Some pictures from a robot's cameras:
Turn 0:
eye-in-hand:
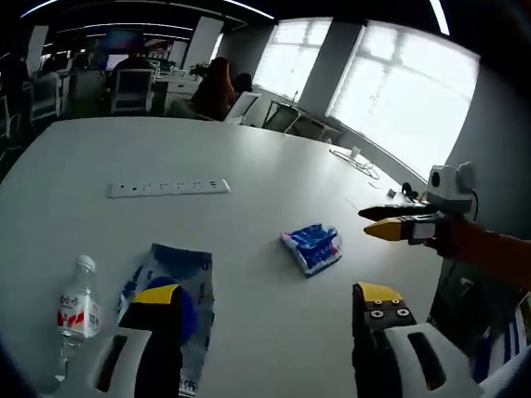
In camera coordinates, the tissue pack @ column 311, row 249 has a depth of 0.375 m.
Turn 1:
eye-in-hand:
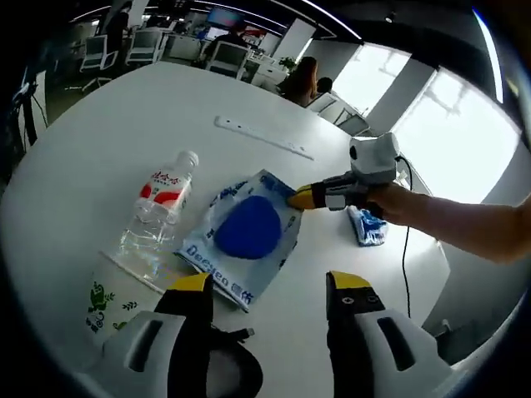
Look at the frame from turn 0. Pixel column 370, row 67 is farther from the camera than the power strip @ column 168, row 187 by 1.491 m.
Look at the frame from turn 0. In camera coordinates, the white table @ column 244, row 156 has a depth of 0.703 m.
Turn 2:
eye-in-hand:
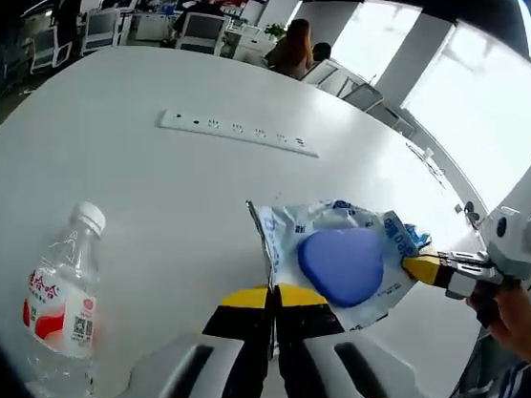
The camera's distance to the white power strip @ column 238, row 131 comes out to 0.326 m.
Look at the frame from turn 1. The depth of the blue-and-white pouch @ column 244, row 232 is 0.226 m.
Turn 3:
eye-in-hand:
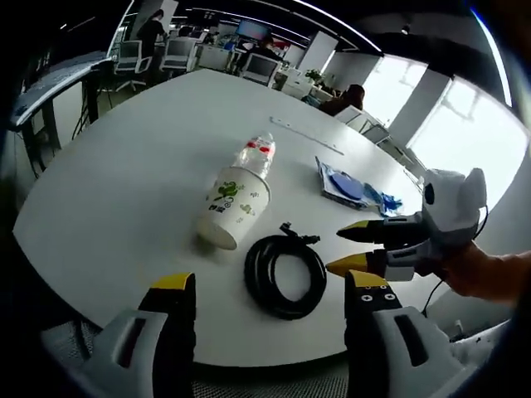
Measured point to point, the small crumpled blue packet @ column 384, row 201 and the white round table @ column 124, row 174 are 0.609 m apart.
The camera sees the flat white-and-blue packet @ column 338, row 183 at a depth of 0.397 m.
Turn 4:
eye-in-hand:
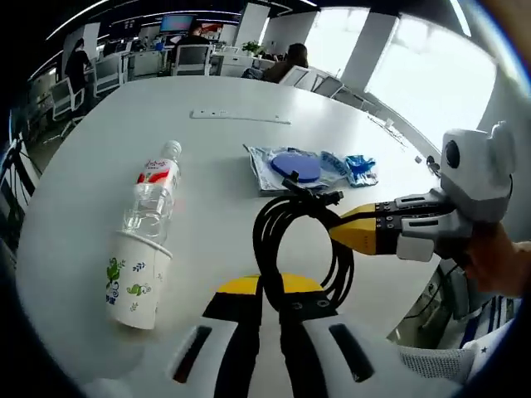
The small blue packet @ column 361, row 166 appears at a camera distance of 0.396 m.
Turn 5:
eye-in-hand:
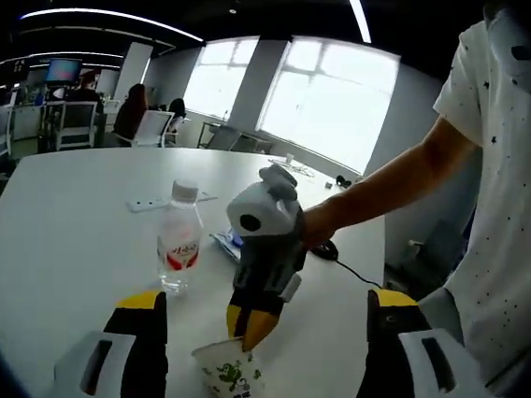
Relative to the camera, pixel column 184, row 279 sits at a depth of 0.246 m.
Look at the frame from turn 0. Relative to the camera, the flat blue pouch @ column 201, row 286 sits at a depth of 0.245 m.
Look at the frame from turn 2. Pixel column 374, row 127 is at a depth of 0.820 m.
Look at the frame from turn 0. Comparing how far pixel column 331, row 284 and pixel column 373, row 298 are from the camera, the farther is pixel column 331, row 284.
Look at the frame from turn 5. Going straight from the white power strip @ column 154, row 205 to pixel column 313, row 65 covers 2.957 m.
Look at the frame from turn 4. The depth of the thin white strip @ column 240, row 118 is 0.446 m.
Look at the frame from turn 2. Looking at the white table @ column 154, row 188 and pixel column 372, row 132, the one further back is pixel column 372, row 132.
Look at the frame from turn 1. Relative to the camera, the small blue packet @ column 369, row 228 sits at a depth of 0.371 m.
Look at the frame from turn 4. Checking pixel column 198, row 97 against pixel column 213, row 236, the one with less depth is pixel column 213, row 236.
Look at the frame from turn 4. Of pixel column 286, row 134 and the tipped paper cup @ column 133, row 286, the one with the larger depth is pixel column 286, row 134.
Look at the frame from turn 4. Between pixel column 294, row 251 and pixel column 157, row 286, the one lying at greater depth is pixel column 294, row 251.
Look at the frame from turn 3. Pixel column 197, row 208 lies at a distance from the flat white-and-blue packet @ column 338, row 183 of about 0.321 m.
